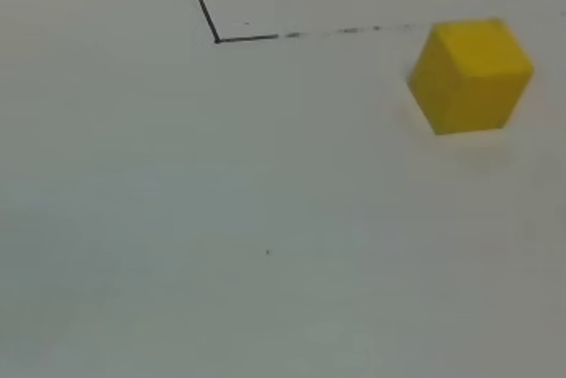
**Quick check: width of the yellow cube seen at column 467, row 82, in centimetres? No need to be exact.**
Just about 6 centimetres.

